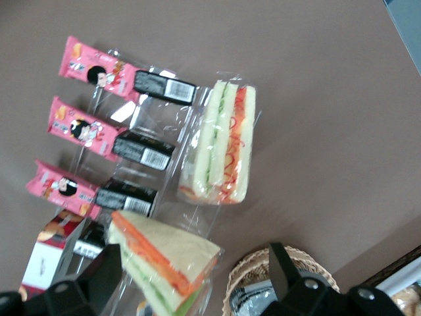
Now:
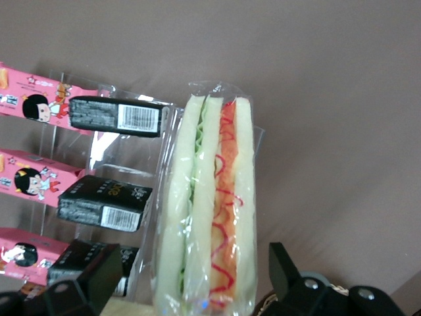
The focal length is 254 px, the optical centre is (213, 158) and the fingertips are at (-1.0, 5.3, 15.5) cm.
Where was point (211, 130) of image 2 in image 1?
[229, 103]
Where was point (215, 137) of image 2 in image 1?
[231, 107]
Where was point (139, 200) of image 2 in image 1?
[168, 150]
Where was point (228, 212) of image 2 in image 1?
[236, 147]
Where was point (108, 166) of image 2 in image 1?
[139, 129]
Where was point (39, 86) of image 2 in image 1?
[101, 60]
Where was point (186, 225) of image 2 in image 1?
[211, 149]
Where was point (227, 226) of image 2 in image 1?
[235, 154]
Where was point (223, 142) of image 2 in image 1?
[236, 110]
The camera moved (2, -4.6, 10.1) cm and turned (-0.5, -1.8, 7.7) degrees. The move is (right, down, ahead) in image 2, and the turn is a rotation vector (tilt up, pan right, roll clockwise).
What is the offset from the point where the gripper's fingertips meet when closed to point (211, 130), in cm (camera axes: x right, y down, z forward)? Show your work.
In image 1: (229, 103)
Lens distortion: small
Corrected for the turn = (229, 103) rotated by (0.5, 1.8, -7.7) degrees = (229, 98)
Disparity in y = 98 - 130 = -32 px
Pixels from centre = 98 - 158 = -60 px
Depth = (focal length * move down - pixels from centre * move ahead) / disparity = (254 * (-4.6) - (-60) * 10.1) / (-32) = (-1168.4 - (-606)) / (-32) = -562.4 / (-32) = 17.6 cm
Right of the camera = (x - centre x) * depth / focal length = (211 - 213) * 17.6 / 254 = -0.1 cm
Down from the camera = (y - centre y) * depth / focal length = (130 - 158) * 17.6 / 254 = -1.9 cm
From the fingertips = (right, down, depth) - fingertips = (-0.1, -1.9, 17.6) - (-1.0, 5.3, 15.5) = (0.9, -7.2, 2.1) cm
Between the fingers? no
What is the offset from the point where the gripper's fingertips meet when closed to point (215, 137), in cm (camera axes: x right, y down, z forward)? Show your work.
In image 1: (231, 107)
Lens distortion: small
Corrected for the turn = (231, 107) rotated by (0.5, 1.8, -7.7) degrees = (232, 102)
Disparity in y = 102 - 137 = -35 px
Pixels from centre = 102 - 158 = -56 px
Depth = (focal length * move down - pixels from centre * move ahead) / disparity = (254 * (-4.6) - (-56) * 10.1) / (-35) = (-1168.4 - (-565.6)) / (-35) = -602.8 / (-35) = 17.2 cm
Right of the camera = (x - centre x) * depth / focal length = (215 - 213) * 17.2 / 254 = 0.1 cm
Down from the camera = (y - centre y) * depth / focal length = (137 - 158) * 17.2 / 254 = -1.4 cm
From the fingertips = (right, down, depth) - fingertips = (0.1, -1.4, 17.2) - (-1.0, 5.3, 15.5) = (1.1, -6.7, 1.7) cm
Between the fingers? no
